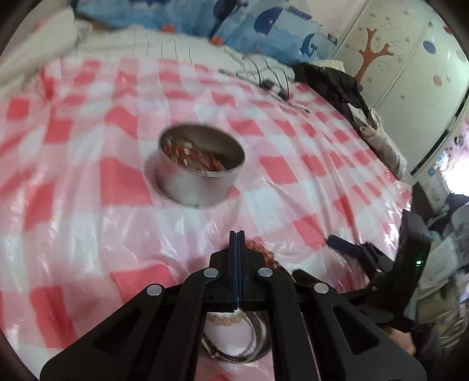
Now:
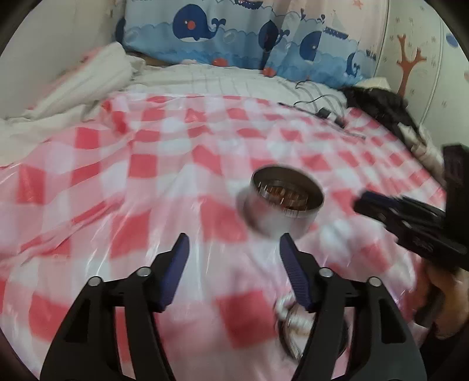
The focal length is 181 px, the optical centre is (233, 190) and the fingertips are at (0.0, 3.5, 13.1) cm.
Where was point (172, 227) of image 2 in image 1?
[72, 193]
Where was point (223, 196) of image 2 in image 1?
[131, 157]
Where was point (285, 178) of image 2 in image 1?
[203, 137]
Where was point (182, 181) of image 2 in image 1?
[90, 143]
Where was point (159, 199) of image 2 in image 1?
[66, 164]
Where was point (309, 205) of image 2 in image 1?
[226, 165]
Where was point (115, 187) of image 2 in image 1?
[29, 156]
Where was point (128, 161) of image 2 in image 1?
[45, 127]
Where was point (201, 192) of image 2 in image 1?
[107, 153]
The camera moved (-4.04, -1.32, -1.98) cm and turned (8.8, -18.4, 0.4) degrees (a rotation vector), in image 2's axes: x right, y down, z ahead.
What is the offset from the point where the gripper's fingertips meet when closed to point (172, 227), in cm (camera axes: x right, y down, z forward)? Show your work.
Same point in image 1: (72, 193)
Lens distortion: too large to triangulate
Depth ≈ 17.4 cm
Right of the camera ≈ -6.2 cm
Down from the camera ≈ 3.7 cm
From the fingertips = (right, down, depth) − fingertips = (-6.2, 3.7, 17.4) − (0.0, 3.5, 13.1) = (-6.2, 0.2, 4.3) cm
Would closing now pinch that exact spot? no
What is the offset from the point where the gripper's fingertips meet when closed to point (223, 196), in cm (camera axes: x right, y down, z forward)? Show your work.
Same point in image 1: (131, 157)
Lens distortion: too large to triangulate
Depth ≈ 22.9 cm
Right of the camera = (x − centre x) × depth / focal length = (223 − 233) × 22.9 / 181 = -1.3 cm
Down from the camera = (y − centre y) × depth / focal length = (196 − 190) × 22.9 / 181 = 0.8 cm
From the fingertips = (right, down, depth) − fingertips = (-1.3, 0.8, 22.9) − (0.0, 3.5, 13.1) = (-1.3, -2.7, 9.8) cm
Would closing now pinch that exact spot? no
